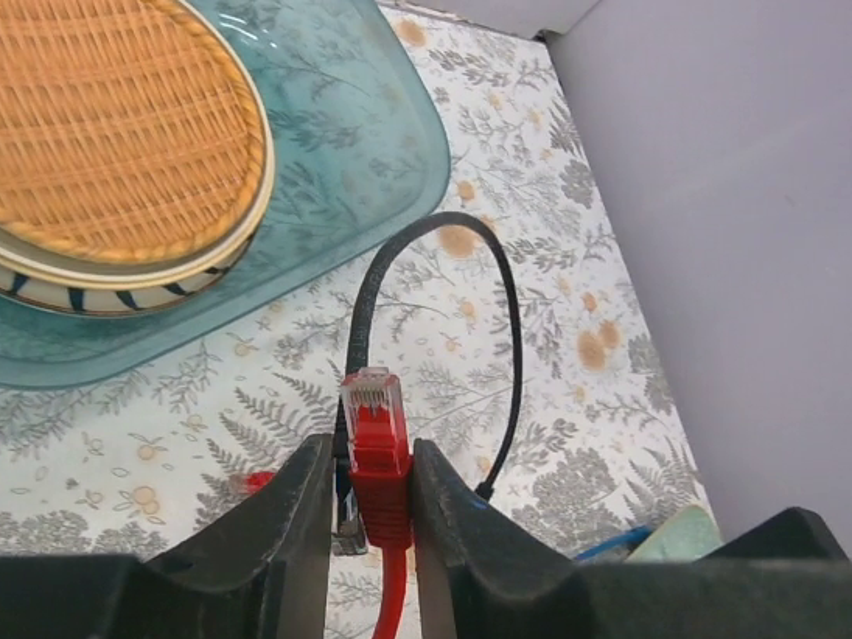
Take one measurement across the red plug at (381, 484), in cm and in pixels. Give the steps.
True size ~ 4.3 cm
Edge pixels: (370, 367), (388, 548)
Size in pixels = sqrt((388 - 370)**2 + (548 - 367)**2) = 182 px
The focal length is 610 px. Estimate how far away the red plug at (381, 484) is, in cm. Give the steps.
Depth = focal length * true size / size in pixels = 610 * 4.3 / 182 = 14.4 cm
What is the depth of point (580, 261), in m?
0.62
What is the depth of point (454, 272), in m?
0.52
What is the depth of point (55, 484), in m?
0.31
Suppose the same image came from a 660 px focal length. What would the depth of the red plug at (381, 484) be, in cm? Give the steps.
Depth = focal length * true size / size in pixels = 660 * 4.3 / 182 = 15.6 cm
